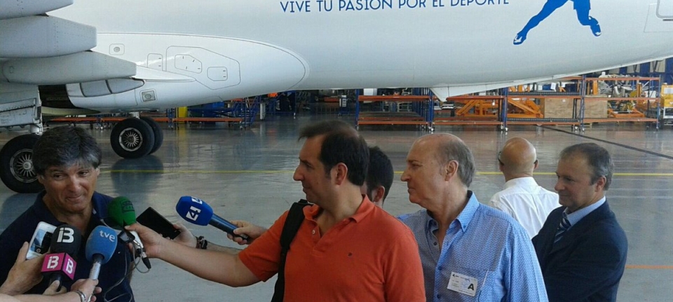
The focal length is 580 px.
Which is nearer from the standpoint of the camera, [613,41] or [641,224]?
[641,224]

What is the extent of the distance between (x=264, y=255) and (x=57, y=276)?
2.39 feet

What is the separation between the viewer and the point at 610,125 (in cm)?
1936

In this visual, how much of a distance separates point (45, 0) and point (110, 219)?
515 centimetres

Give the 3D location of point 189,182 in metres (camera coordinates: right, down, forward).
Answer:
(-2.27, 0.49, 8.94)

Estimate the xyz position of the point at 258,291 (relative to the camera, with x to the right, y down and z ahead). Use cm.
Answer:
(-62, 111, 456)

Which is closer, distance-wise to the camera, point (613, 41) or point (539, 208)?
point (539, 208)

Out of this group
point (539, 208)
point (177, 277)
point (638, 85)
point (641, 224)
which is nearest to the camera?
point (539, 208)

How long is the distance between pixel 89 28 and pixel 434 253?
650 centimetres

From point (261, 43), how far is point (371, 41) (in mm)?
1623

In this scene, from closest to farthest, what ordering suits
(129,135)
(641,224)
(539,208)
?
(539,208)
(641,224)
(129,135)

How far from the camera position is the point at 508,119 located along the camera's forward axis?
1762cm

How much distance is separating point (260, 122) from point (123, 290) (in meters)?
18.6

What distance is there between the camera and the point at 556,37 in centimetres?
801

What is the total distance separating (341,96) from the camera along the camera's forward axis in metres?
25.8

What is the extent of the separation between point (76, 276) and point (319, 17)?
660cm

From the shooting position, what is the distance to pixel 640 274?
4.87 meters

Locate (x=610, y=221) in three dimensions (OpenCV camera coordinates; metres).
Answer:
(1.19, 0.31, 2.51)

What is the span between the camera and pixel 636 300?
171 inches

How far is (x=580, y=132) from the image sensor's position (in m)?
16.9

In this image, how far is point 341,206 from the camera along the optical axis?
1963 mm

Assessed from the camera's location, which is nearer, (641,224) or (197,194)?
(641,224)

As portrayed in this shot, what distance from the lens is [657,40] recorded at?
7.95 m
